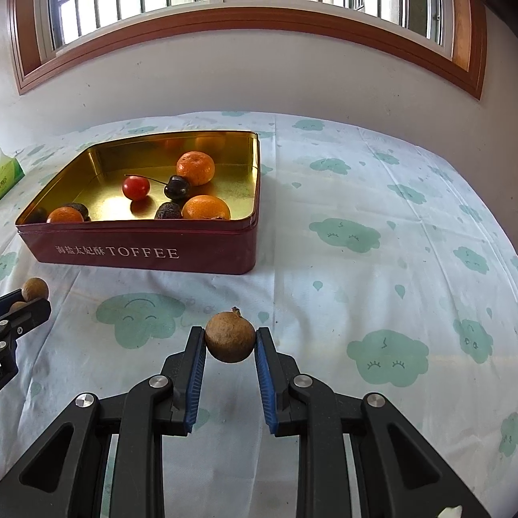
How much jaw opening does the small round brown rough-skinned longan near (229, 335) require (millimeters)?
It measures about 23 mm.
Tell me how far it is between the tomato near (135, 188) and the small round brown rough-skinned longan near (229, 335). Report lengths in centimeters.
Estimated: 20.2 cm.
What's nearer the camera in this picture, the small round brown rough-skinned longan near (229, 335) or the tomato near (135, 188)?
That's the small round brown rough-skinned longan.
